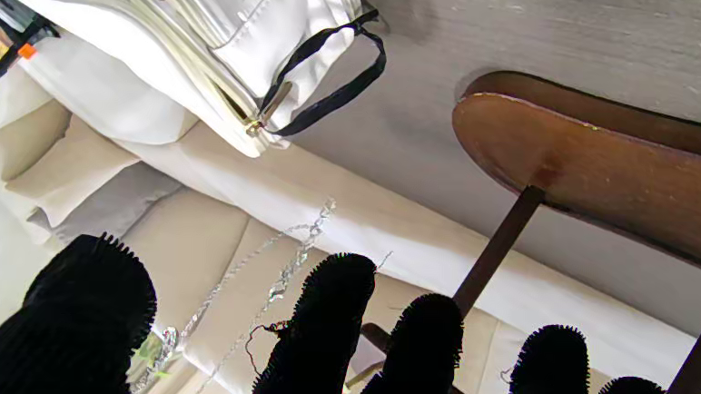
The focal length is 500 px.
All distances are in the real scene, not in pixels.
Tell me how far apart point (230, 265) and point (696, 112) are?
0.581 m

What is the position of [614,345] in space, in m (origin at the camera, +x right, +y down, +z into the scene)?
(0.251, 0.142, 0.468)

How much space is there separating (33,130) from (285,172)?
1.362ft

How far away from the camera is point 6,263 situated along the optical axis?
2.660ft

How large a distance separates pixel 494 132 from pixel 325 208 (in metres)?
0.322

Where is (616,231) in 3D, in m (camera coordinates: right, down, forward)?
(0.177, 0.024, 0.334)

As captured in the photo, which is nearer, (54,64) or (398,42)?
(398,42)

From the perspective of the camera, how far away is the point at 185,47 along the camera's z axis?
9.39 inches

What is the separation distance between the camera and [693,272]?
1.133 feet

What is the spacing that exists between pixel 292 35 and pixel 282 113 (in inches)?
1.74

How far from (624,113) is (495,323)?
31.2cm

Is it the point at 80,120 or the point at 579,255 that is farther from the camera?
the point at 80,120

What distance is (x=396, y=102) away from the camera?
0.413 m

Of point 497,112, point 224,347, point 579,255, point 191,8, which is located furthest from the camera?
point 224,347

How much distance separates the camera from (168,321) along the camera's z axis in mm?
677

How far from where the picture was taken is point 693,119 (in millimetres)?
227

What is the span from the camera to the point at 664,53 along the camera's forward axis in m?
0.207

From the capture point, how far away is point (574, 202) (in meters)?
0.341

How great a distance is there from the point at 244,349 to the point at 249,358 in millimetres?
14

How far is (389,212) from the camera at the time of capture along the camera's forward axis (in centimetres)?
59.3

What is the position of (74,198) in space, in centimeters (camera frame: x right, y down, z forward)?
(-40.1, 0.3, 71.0)

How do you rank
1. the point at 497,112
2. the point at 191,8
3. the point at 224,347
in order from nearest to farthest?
the point at 191,8
the point at 497,112
the point at 224,347

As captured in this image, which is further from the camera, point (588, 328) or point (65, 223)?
point (65, 223)
